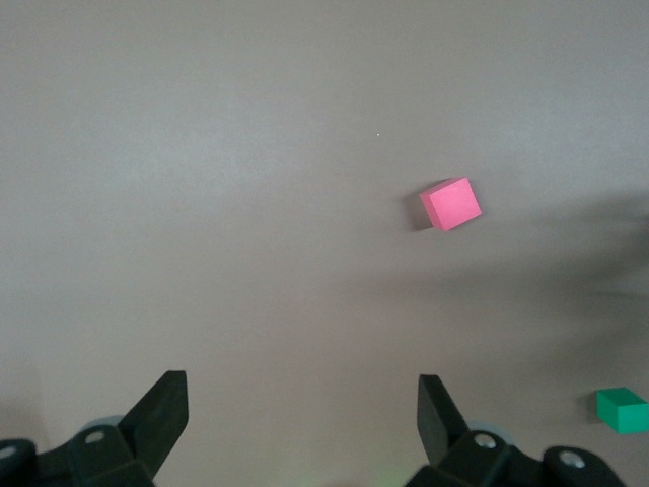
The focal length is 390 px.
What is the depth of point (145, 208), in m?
0.630
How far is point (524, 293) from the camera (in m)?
0.648
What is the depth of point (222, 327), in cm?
66.2
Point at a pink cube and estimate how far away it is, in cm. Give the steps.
Position in the image: (451, 205)
Opposite edges: (442, 183), (459, 224)
Span in pixels = √((459 − 442)² + (224 − 183)²) = 44 px
Actual span ≈ 6.5 cm
Distance from the camera = focal length × actual span ÷ span in pixels = 390 × 6.5 ÷ 44 = 57.6 cm
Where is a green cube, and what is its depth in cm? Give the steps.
Position in the image: (623, 410)
Opposite edges: (621, 387), (624, 432)
Span in pixels = √((624 − 621)² + (432 − 387)²) = 45 px
Actual span ≈ 7.1 cm
Distance from the camera = focal length × actual span ÷ span in pixels = 390 × 7.1 ÷ 45 = 61.5 cm
